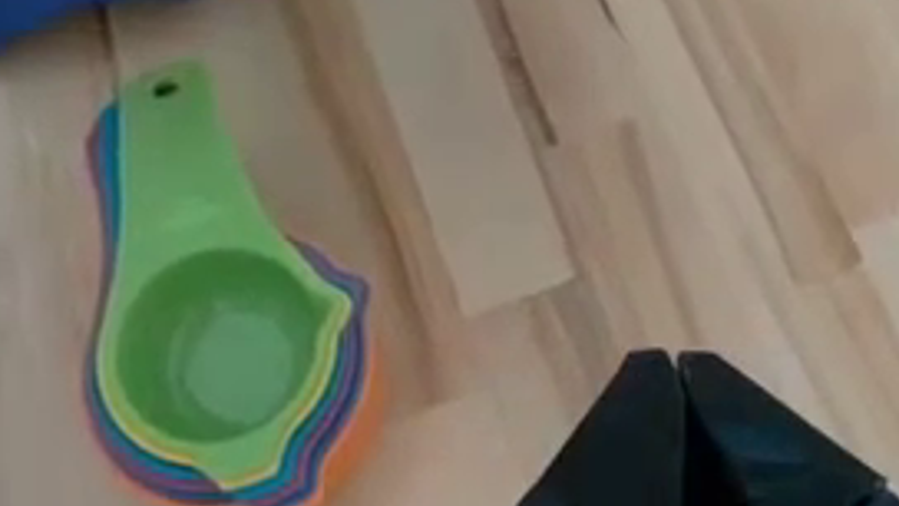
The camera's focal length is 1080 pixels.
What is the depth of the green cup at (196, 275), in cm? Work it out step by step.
True size ≈ 6.3 cm
Opposite edges: (112, 269), (332, 285)
Size in pixels = √((332 − 112)² + (285 − 269)²) = 221 px
Depth = focal length × true size / size in pixels = 1080 × 6.3 / 221 = 30.8 cm
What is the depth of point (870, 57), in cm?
41.3
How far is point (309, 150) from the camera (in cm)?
39.7
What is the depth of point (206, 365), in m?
0.314
